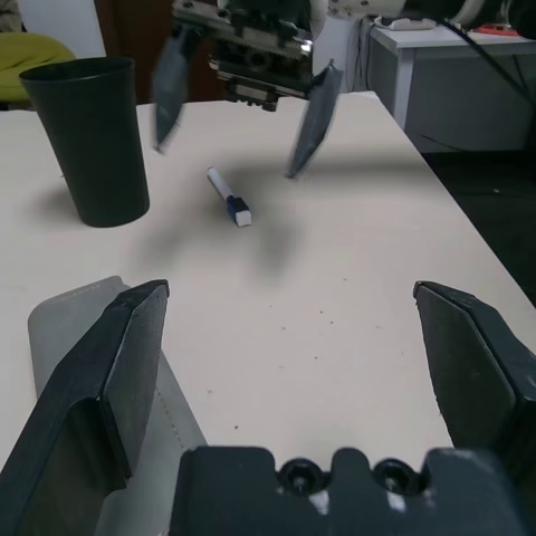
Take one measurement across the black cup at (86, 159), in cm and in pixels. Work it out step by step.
Physical span ≈ 14.3 cm
Endpoints: (75, 61), (94, 226)
Span in the image = √((94 - 75)² + (226 - 61)²) = 166 px
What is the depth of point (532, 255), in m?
1.513
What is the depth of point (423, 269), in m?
0.289
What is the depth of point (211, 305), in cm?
27.2
